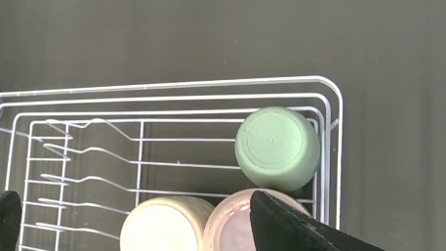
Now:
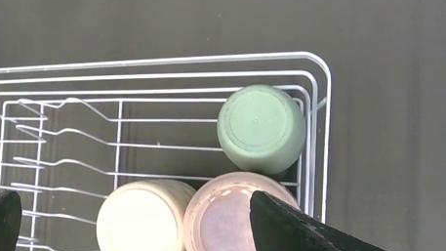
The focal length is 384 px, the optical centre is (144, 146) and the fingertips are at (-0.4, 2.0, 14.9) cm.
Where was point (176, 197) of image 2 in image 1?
[196, 213]
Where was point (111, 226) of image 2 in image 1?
[134, 239]
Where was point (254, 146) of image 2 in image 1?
[270, 163]
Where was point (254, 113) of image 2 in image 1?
[269, 133]
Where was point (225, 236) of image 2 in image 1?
[244, 250]
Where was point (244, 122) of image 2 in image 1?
[260, 142]
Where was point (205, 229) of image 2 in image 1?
[224, 242]
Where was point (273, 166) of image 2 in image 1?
[289, 183]
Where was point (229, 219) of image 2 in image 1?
[248, 233]
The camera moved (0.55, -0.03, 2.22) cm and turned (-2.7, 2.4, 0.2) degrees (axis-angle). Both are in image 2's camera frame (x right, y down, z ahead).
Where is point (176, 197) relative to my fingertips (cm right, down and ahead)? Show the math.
In image 1: (196, 213)
Lens distortion: small
Without the rotation = (196, 213) rotated by (2.7, -2.4, -0.2) degrees = (180, 194)
Parallax in x = 180 - 176 = 4 px, too small to triangulate
Depth ~ 32.1 cm
Right of the camera = (x - centre x) * depth / focal length = (176 - 144) * 32.1 / 384 = 2.7 cm
Down from the camera = (y - centre y) * depth / focal length = (197 - 146) * 32.1 / 384 = 4.3 cm
From the fingertips = (right, down, depth) - fingertips = (2.7, 4.3, 32.1) - (-0.4, 2.0, 14.9) = (3.1, 2.3, 17.2) cm
If I closed now, would that point be between the fingertips? no
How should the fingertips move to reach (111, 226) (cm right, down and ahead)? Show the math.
In image 1: (134, 239)
Lens distortion: small
Without the rotation = (134, 239) rotated by (2.7, -2.4, -0.2) degrees = (118, 220)
Parallax in x = 118 - 111 = 7 px, too small to triangulate
Depth ~ 33.2 cm
Right of the camera = (x - centre x) * depth / focal length = (111 - 144) * 33.2 / 384 = -2.9 cm
Down from the camera = (y - centre y) * depth / focal length = (226 - 146) * 33.2 / 384 = 6.9 cm
From the fingertips = (right, down, depth) - fingertips = (-2.9, 6.9, 33.2) - (-0.4, 2.0, 14.9) = (-2.5, 4.9, 18.3) cm
If I closed now, would that point be between the fingertips? no
